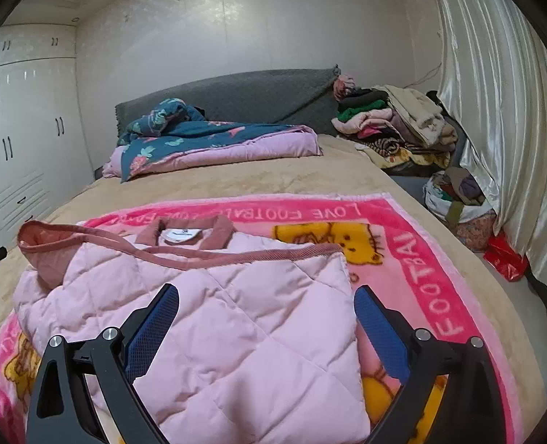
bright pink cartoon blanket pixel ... column 413, row 249
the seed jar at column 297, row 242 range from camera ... not in frame
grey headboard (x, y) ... column 239, row 93
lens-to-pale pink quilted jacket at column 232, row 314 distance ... 192 mm
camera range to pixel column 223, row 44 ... 1581 mm
